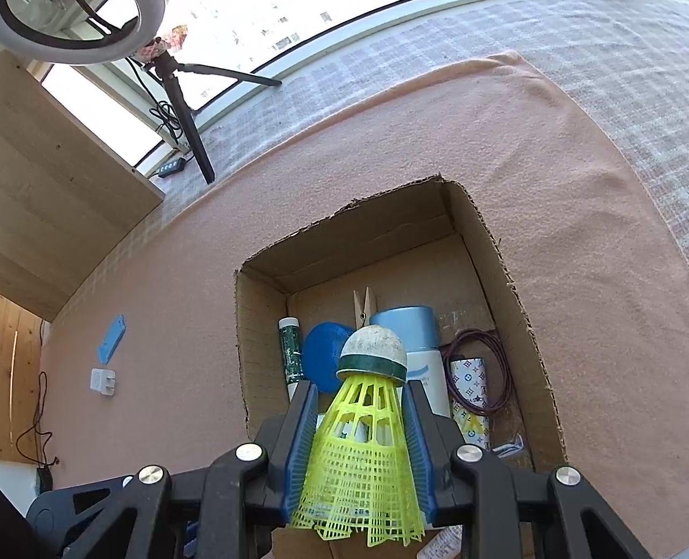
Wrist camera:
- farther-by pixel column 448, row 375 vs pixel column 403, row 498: 10.3cm.
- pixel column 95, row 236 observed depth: 47.1cm.
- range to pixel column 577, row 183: 20.7cm.
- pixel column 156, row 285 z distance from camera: 38.7cm.
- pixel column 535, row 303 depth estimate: 19.6cm.
